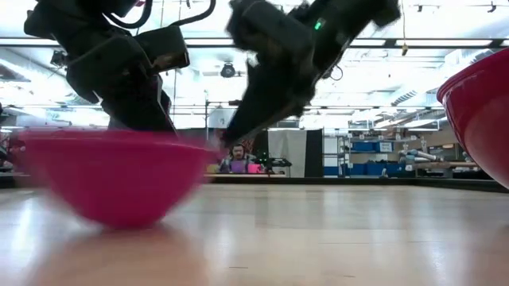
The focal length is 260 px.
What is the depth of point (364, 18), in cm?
24.6
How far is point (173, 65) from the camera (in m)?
0.323
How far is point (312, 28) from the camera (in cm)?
23.7
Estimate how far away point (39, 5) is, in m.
0.264
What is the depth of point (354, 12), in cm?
23.7
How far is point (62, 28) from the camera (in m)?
0.263
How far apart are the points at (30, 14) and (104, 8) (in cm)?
8.5
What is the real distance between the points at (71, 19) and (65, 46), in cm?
2.8
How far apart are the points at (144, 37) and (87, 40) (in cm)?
5.4
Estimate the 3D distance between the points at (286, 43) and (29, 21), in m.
0.291
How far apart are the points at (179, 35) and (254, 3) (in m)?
0.141
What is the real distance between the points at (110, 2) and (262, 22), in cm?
18.8
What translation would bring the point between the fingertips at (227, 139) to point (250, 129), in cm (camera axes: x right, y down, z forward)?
2.3, -1.0, -1.4
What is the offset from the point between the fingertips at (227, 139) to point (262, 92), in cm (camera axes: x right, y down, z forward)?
3.5, -4.5, -1.5
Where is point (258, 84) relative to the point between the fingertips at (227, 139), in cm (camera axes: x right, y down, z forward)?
3.1, -5.2, -1.9
